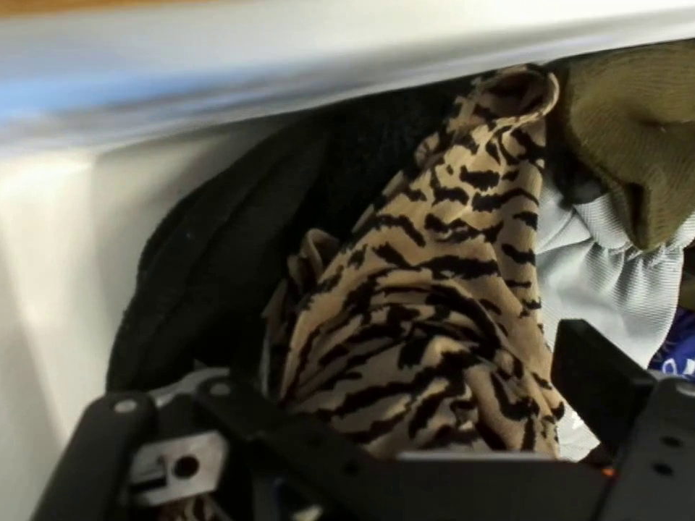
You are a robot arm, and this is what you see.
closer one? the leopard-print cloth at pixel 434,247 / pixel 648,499 Pixel 648,499
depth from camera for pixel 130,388 15.2 cm
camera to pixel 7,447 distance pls 16.0 cm
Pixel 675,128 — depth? 21.4 cm
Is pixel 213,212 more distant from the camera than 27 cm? No
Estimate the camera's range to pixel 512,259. 17.9 cm
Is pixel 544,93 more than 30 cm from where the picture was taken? No
